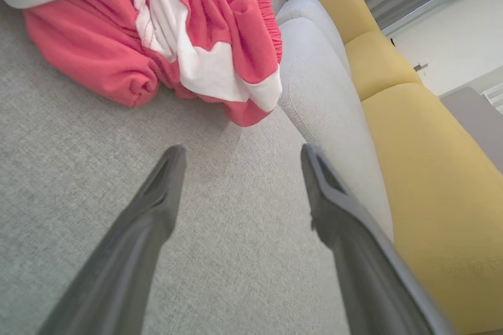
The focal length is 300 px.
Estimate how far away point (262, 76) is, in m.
0.190
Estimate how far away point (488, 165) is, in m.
0.923
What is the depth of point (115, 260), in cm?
6.4
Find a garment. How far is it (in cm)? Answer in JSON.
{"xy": [167, 20], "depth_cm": 17.9}
